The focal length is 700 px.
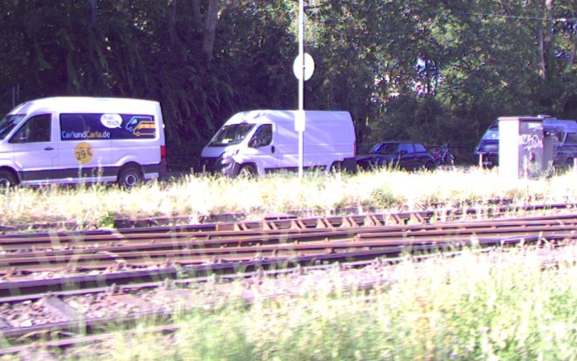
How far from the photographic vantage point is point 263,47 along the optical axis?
31.5m

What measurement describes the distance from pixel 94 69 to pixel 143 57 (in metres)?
2.72

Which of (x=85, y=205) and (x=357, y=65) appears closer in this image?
(x=85, y=205)

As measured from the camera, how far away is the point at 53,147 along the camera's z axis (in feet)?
57.9

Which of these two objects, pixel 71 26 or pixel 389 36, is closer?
pixel 71 26

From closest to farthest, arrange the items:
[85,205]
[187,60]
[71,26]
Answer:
[85,205], [71,26], [187,60]

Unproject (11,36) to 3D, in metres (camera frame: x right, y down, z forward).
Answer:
(-9.19, -4.57, 21.96)

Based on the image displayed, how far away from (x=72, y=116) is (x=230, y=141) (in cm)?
559

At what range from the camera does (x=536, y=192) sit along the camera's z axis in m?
18.5

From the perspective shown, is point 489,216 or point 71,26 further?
point 71,26

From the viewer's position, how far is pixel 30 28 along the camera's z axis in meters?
24.1

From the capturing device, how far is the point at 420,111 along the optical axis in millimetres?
44482

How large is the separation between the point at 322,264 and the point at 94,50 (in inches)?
771

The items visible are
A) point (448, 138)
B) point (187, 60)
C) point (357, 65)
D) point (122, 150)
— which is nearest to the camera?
point (122, 150)

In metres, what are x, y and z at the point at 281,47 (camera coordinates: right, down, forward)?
(-0.36, -5.74, 31.29)

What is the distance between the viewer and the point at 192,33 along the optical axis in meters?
30.0

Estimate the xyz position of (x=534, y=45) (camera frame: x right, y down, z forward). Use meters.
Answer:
(14.04, -7.64, 42.51)

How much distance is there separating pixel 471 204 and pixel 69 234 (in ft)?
30.2

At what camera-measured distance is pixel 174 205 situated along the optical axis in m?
12.1

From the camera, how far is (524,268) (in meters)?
6.19

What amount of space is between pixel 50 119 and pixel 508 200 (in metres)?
11.6

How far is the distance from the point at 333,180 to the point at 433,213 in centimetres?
210

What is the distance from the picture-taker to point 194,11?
3021 cm
